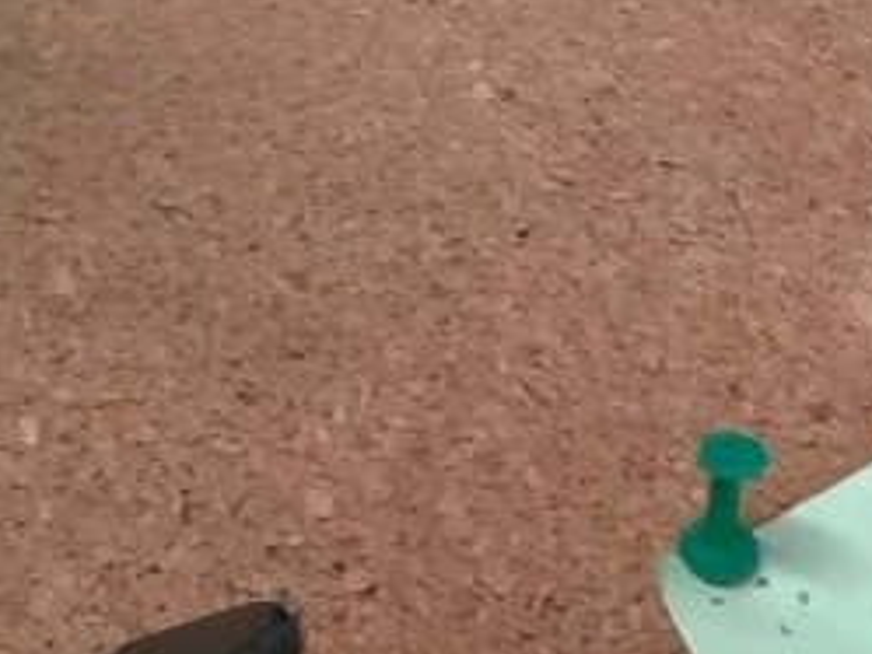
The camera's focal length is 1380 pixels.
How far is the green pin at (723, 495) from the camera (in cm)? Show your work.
Real span ≈ 1.5 cm
Edges: (714, 586), (730, 432)
Span in pixels = sqrt((730 - 714)^2 + (586 - 432)^2) = 155 px
Distance = focal length * real span / span in pixels = 1380 * 1.5 / 155 = 13.4 cm
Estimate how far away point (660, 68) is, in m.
0.189
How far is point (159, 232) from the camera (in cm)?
17.1
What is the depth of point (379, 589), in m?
0.132
